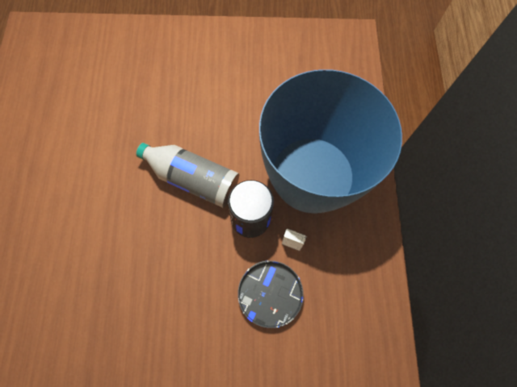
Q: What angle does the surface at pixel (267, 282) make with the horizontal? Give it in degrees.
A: 0 degrees
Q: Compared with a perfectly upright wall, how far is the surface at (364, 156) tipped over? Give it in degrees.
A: 13 degrees
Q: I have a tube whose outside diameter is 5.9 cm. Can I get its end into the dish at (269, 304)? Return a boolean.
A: True
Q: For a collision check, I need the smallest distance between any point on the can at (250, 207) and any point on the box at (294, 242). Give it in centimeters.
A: 3.4 cm
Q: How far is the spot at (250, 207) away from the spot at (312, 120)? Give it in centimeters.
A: 23.3 cm
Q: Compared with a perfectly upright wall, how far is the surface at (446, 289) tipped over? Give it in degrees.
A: 0 degrees
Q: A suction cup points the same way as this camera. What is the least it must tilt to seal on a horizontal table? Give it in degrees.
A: 20 degrees
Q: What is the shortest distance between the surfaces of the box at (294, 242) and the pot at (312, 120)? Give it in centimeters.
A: 4.2 cm
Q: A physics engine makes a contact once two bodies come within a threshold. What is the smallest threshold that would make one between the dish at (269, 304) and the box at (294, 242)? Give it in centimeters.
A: 3.6 cm
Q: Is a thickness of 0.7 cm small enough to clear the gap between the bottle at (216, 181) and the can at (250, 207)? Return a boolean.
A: True
